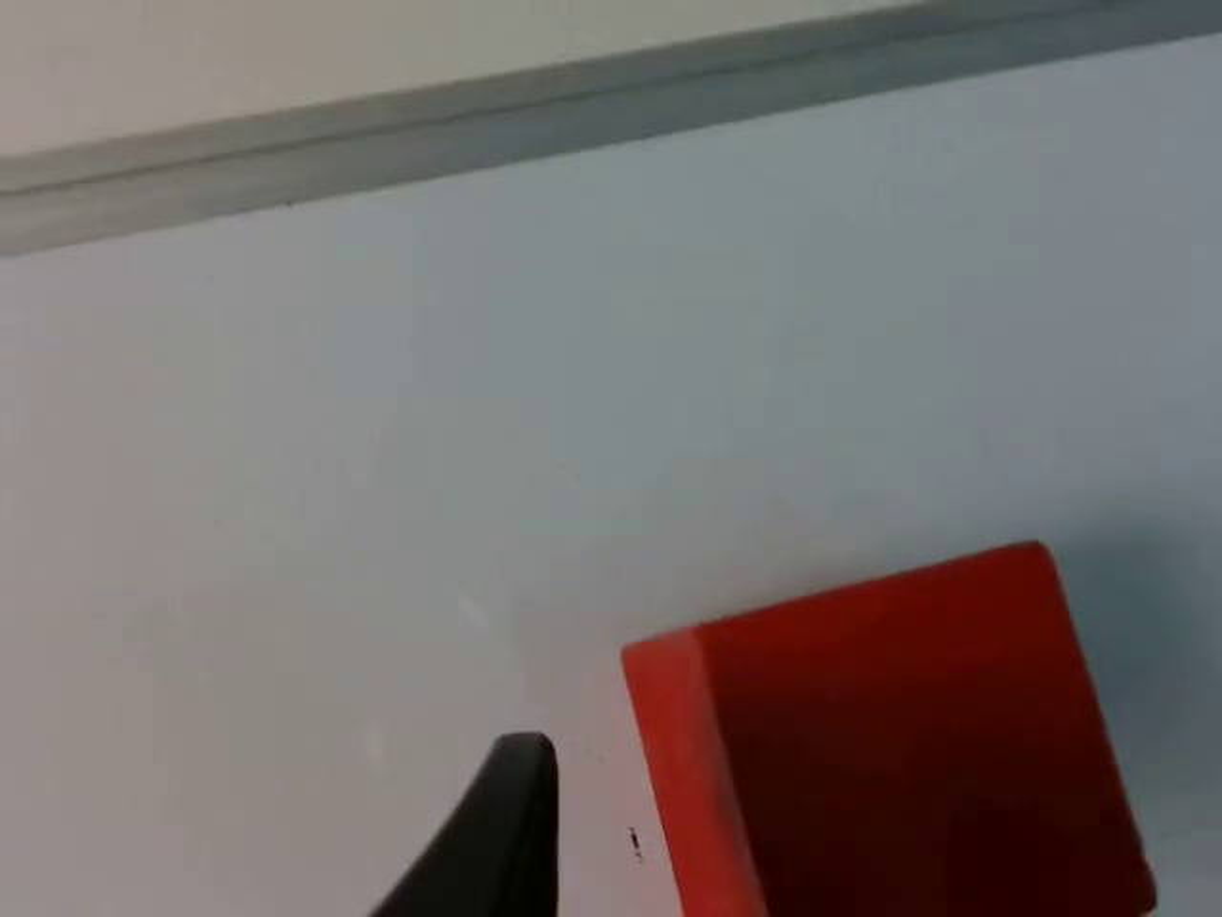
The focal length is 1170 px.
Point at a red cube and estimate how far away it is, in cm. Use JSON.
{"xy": [898, 747], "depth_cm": 15.5}
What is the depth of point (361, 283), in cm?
21.1
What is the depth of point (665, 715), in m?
0.180
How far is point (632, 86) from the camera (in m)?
0.229
